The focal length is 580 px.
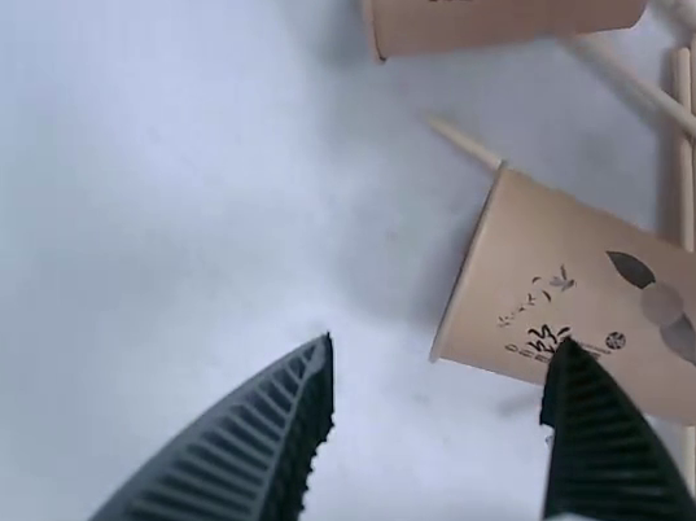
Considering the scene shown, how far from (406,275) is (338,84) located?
82mm

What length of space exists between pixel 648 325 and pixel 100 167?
229mm

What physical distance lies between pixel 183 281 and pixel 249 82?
92mm

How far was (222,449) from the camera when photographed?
9.4 cm

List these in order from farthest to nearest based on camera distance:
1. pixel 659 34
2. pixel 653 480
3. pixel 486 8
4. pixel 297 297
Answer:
pixel 297 297
pixel 659 34
pixel 486 8
pixel 653 480

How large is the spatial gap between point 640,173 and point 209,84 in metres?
0.177

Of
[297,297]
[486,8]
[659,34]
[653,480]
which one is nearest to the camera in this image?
[653,480]

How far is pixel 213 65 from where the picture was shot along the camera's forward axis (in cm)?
24.8

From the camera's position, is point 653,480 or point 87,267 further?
point 87,267

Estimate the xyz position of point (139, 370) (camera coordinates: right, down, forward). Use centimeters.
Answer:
(-9.6, 5.0, 27.6)

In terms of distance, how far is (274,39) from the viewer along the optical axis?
0.240 m

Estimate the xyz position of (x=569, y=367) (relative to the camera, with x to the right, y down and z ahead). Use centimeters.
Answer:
(4.3, 2.1, 11.3)

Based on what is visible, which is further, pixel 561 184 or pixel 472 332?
pixel 561 184

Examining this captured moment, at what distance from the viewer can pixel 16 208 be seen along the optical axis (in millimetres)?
279

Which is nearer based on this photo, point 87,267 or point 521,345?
point 521,345

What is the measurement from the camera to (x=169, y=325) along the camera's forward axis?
0.269 metres

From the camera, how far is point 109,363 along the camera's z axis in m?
0.279

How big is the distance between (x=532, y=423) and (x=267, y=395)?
16.7 centimetres

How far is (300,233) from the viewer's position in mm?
249

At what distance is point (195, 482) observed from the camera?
8.8 cm

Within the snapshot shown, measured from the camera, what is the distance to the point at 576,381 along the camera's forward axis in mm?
109

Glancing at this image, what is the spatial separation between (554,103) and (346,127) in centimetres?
8.1

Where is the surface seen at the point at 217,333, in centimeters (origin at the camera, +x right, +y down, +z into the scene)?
(-5.8, 3.3, 26.4)
